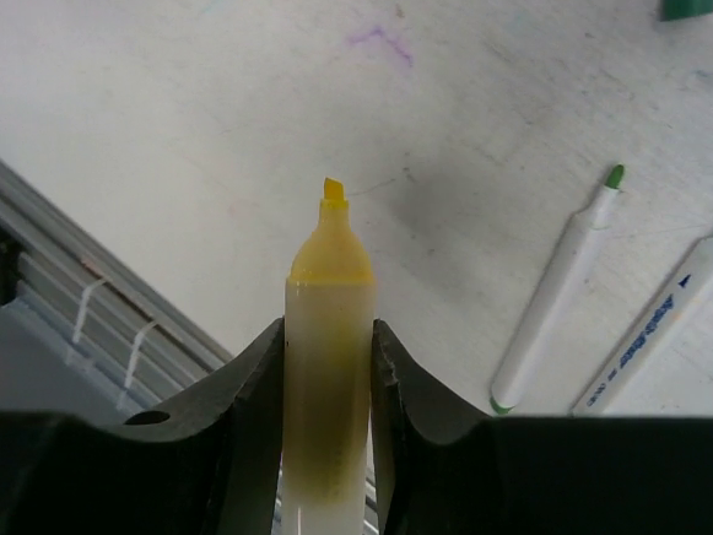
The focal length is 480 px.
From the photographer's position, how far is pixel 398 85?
0.179 metres

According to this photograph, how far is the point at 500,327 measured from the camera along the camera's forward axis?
0.663 feet

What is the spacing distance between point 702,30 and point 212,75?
0.177 m

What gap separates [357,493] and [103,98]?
22.3cm

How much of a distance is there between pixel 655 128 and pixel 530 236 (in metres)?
0.052

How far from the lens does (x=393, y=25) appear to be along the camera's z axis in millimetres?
171

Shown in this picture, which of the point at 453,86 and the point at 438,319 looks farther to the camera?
the point at 438,319

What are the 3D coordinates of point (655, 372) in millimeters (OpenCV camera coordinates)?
(115, 40, 182)

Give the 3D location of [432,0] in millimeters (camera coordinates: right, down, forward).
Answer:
(26, -90, 163)

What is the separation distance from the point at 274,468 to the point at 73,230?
25.9 cm

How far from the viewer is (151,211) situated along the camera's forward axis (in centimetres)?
26.0

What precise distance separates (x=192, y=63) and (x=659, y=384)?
234 millimetres

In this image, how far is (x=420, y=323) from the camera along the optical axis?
218 mm

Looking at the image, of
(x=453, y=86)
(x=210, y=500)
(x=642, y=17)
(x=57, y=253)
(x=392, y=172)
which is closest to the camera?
(x=210, y=500)

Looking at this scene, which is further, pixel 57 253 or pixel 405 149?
pixel 57 253

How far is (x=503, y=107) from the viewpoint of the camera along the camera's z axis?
167mm

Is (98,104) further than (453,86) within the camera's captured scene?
Yes

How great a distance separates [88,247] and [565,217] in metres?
0.280

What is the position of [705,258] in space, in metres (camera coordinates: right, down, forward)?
(0.112, -0.003, 0.154)

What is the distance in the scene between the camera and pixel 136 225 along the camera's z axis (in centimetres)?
26.9

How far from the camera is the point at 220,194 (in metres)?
0.235

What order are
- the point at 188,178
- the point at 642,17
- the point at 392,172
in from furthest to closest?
the point at 188,178 > the point at 392,172 > the point at 642,17

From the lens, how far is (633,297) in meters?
0.174
